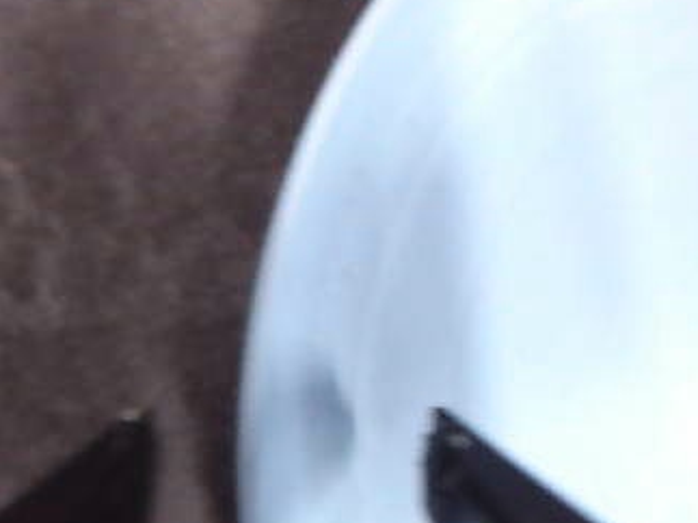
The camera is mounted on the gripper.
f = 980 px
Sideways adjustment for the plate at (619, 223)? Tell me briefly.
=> Approximately 5.4 cm to the right.
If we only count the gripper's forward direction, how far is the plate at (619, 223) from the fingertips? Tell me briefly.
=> Estimated 3.6 cm.
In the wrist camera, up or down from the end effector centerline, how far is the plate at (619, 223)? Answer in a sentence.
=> It's 1.9 cm up.
